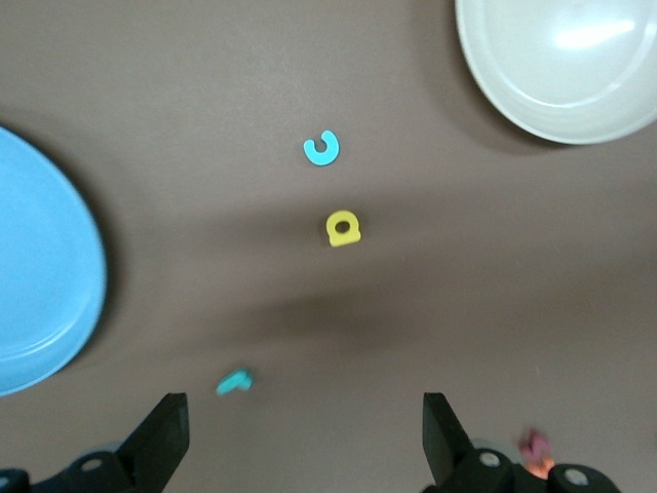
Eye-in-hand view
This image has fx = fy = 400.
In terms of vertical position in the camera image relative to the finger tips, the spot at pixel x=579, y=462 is further down.
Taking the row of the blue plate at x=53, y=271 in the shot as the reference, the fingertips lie below it.
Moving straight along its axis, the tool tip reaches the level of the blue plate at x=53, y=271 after 5 inches.
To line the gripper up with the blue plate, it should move 7 inches left and 1 inch up.
